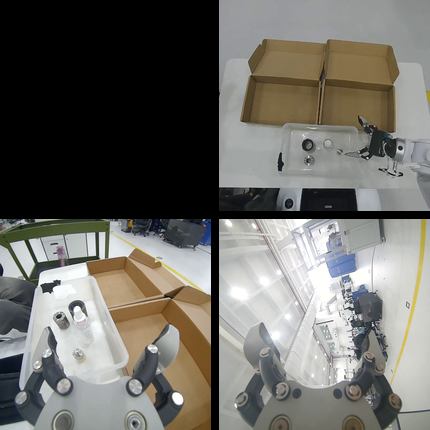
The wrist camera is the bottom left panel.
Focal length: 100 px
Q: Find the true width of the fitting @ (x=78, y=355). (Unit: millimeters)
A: About 26 mm.
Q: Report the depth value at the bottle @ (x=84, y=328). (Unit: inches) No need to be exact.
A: Somewhere near 9 in.
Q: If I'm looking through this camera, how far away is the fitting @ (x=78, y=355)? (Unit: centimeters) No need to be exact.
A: Its depth is about 24 cm.
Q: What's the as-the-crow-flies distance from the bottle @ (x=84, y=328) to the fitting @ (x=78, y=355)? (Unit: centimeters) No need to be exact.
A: Around 8 cm.
